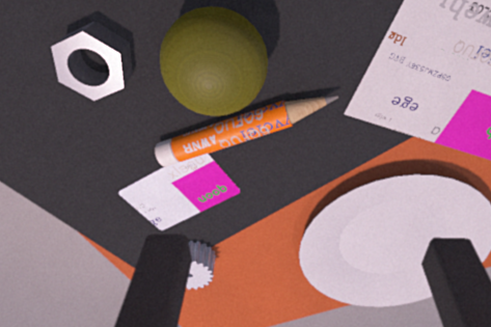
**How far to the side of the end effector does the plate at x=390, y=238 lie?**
right by 95 millimeters

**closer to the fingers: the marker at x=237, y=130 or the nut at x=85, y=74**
the marker

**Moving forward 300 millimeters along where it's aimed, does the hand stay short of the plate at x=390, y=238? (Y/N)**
N

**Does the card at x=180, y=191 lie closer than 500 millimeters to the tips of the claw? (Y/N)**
Y

